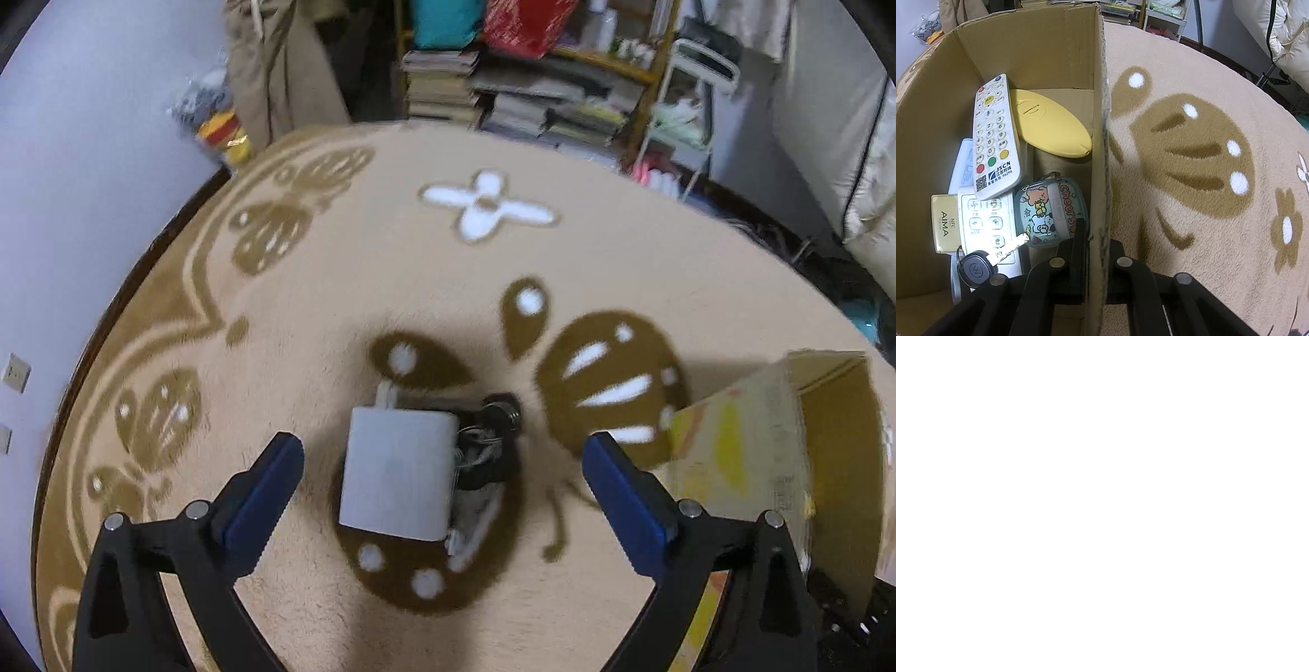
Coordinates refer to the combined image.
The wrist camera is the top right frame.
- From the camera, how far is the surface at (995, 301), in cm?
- 4.8 cm.
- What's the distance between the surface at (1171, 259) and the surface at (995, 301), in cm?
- 15.0 cm.
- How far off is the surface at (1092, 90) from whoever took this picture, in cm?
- 21.6 cm.
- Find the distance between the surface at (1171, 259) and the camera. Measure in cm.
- 15.3 cm.
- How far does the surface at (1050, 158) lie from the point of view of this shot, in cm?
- 18.0 cm.
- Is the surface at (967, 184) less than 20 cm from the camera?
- Yes.
